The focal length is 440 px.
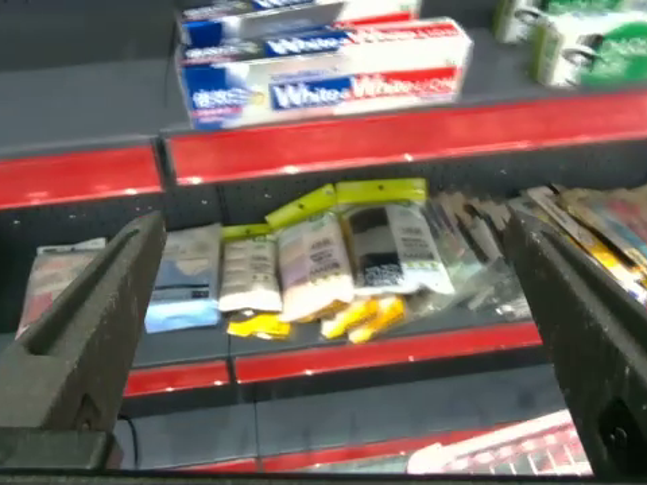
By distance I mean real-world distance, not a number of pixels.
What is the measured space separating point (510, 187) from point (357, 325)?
0.452m

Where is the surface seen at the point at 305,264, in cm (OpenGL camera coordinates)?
(-3.0, -3.7, -70.8)

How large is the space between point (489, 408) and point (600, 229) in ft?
1.472

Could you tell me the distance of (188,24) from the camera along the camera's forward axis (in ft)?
1.248

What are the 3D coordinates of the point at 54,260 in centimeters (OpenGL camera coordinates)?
(-46.3, -3.2, -73.1)

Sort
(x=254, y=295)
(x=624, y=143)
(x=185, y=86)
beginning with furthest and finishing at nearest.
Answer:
(x=624, y=143), (x=254, y=295), (x=185, y=86)

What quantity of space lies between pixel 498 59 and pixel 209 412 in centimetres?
87.8

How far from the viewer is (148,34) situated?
19.69 inches

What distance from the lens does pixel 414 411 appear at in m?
0.977

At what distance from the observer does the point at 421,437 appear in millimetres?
943

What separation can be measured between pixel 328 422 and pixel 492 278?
0.496m

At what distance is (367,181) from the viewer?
0.771 meters

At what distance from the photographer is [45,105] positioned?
39.5cm

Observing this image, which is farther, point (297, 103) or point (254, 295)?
point (254, 295)

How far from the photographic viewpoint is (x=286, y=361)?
26.59 inches

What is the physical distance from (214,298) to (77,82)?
0.370 metres

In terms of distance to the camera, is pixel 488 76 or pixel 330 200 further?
pixel 330 200

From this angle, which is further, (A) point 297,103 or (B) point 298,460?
(B) point 298,460

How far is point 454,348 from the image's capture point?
68.5cm

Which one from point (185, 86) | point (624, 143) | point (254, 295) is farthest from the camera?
point (624, 143)

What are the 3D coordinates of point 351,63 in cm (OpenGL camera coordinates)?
(2.1, 13.9, -34.5)

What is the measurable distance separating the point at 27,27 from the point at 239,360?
0.523 metres

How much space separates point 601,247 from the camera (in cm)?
76.7
